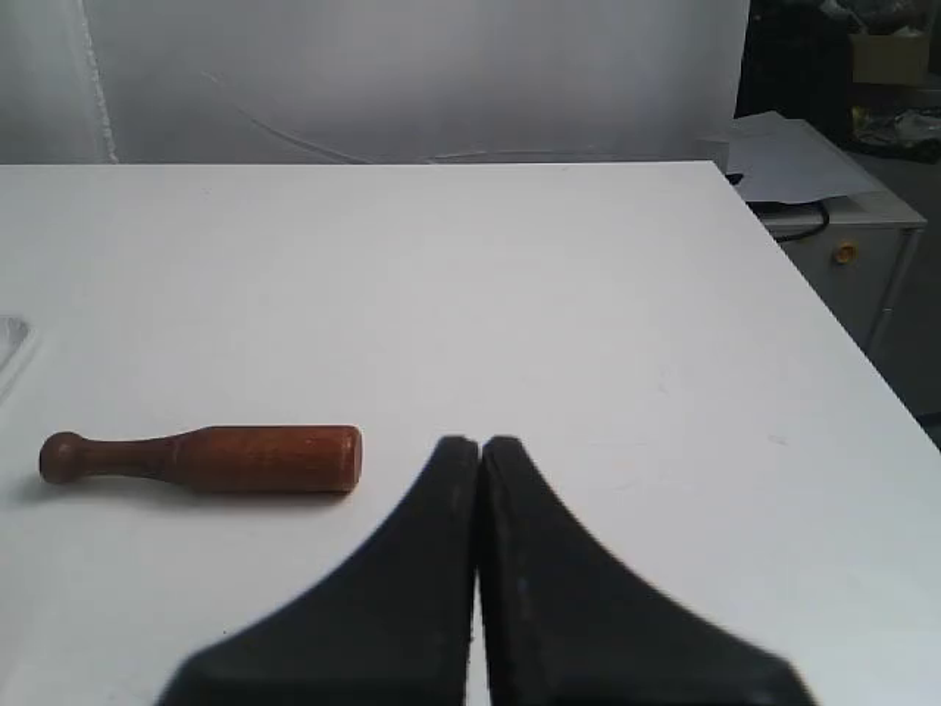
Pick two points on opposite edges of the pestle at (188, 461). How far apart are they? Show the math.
Real size ≈ 14.9 cm
Endpoints: (38, 461), (360, 461)
Size in the image = 360 − 38 = 322 px
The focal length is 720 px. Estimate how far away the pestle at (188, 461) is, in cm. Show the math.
Depth = focal length × real size ÷ size in the image = 720 × 14.9 ÷ 322 = 33.3 cm
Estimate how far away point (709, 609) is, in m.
0.304
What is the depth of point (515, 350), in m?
0.452
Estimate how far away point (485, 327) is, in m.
0.473
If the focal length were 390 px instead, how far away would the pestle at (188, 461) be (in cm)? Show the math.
Depth = focal length × real size ÷ size in the image = 390 × 14.9 ÷ 322 = 18.0 cm
